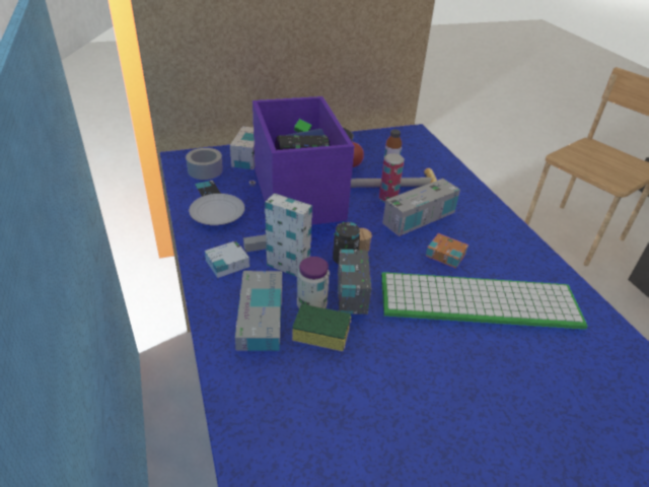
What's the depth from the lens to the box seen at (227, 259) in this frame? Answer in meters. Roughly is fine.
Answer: ~1.2 metres.
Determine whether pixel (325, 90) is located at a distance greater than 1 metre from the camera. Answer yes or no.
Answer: Yes.
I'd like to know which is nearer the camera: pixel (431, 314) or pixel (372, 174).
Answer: Pixel (431, 314).
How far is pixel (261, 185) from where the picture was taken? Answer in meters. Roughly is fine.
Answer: ~1.5 metres.
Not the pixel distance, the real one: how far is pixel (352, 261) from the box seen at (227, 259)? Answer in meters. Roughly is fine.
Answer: ~0.3 metres.
